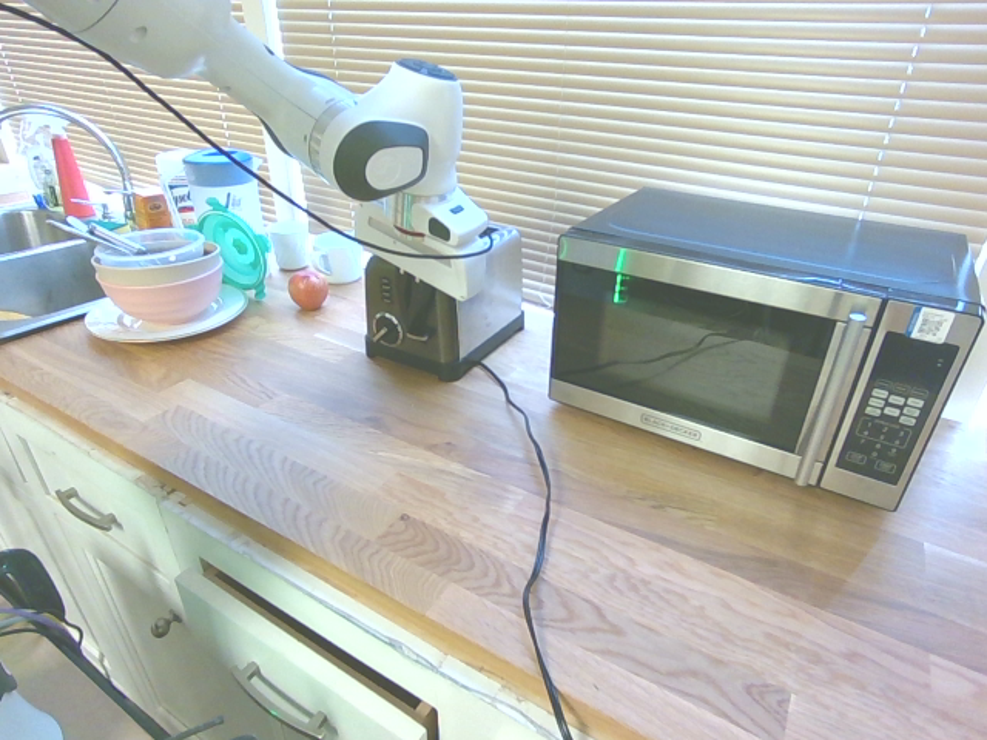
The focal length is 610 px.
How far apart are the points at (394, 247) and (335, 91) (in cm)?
20.8
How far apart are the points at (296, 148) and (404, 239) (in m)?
0.17
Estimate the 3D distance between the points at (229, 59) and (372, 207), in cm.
24.2
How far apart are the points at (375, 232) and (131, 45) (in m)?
0.39
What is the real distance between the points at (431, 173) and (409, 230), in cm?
8.6
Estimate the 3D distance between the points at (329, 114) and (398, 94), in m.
0.07
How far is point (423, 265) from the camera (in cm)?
77.5
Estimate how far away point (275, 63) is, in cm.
61.4
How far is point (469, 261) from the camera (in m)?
0.72
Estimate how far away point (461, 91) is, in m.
0.65
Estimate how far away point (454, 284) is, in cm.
75.8
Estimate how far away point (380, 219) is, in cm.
78.7
